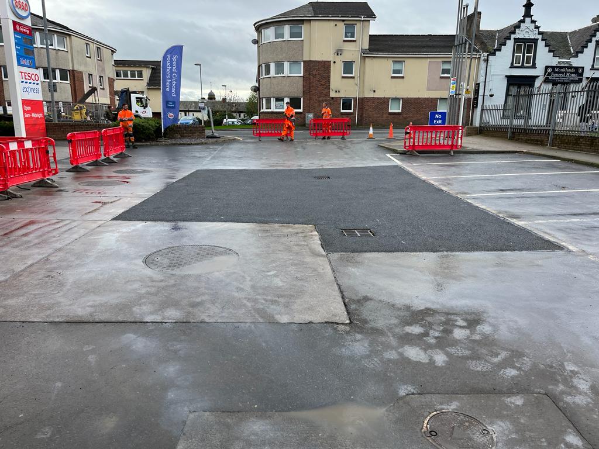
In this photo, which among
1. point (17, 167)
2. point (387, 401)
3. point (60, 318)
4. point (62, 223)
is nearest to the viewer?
point (387, 401)

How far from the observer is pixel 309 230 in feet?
22.4

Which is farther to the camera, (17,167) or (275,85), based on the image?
(275,85)

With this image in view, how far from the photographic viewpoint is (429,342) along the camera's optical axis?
3.61 metres

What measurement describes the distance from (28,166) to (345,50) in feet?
115

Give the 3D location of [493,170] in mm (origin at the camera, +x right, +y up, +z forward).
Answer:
(5870, 1633, 13500)

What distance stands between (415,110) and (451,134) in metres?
26.0

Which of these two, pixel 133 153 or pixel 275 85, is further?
pixel 275 85

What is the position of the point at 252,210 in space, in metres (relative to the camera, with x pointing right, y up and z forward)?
(-0.84, 0.25, 8.12)

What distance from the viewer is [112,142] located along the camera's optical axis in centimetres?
1695

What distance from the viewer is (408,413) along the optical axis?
279cm

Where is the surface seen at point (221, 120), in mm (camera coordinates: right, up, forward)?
(-12475, 16712, 72000)

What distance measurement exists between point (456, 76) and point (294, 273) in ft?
59.5

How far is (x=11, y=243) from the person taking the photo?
6.09 meters

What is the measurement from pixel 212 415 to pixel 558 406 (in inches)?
86.2

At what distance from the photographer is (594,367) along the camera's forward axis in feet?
10.7

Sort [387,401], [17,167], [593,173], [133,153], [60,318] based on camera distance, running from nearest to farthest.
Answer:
[387,401]
[60,318]
[17,167]
[593,173]
[133,153]

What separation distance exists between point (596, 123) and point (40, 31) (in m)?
42.7

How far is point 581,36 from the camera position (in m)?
37.6

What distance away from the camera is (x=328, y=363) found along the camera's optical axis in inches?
130

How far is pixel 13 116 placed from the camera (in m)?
12.0

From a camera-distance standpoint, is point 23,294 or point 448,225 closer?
point 23,294

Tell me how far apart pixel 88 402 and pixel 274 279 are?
7.74 ft
